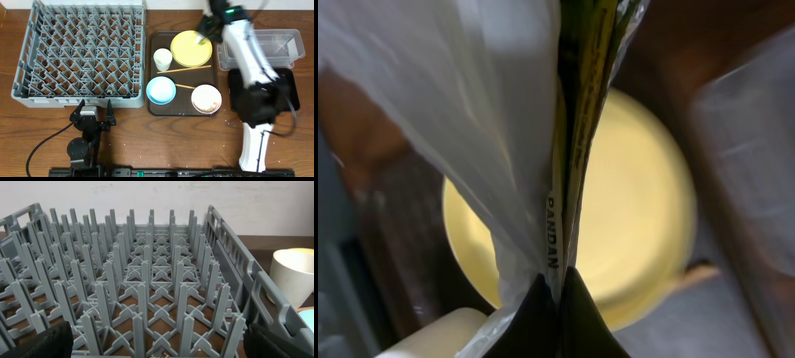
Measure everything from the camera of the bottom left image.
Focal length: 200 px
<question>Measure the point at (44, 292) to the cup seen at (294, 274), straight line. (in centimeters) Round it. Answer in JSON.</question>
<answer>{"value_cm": 42}</answer>
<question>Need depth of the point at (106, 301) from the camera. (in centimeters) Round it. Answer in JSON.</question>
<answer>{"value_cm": 27}</answer>
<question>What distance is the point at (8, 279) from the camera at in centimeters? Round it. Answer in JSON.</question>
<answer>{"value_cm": 31}</answer>
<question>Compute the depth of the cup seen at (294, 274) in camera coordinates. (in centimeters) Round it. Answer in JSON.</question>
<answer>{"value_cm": 29}</answer>
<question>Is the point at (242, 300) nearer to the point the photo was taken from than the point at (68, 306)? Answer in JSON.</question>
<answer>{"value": false}</answer>
